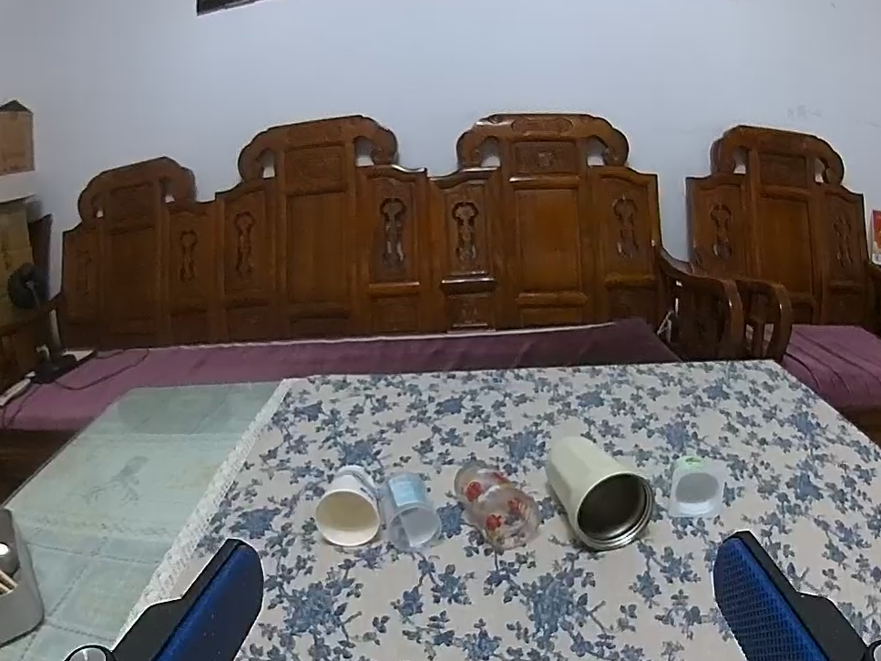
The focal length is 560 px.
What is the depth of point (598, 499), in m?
0.573
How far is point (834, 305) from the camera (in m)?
1.649
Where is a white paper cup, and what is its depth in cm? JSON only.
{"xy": [345, 513], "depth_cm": 58.2}
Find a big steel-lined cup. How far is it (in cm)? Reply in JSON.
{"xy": [604, 497], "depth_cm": 57.4}
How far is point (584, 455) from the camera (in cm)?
61.1
